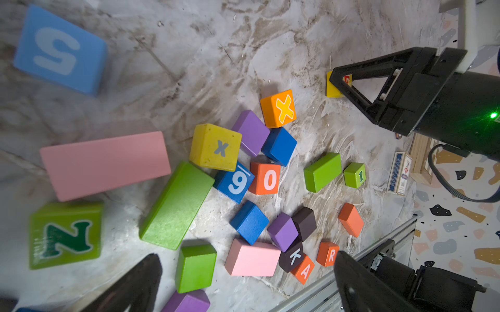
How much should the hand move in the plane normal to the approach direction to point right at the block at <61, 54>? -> left: 9.7 centimeters, then up: 9.3 centimeters
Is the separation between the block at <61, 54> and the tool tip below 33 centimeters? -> yes
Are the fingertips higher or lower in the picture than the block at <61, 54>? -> lower
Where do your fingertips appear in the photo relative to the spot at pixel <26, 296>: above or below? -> above
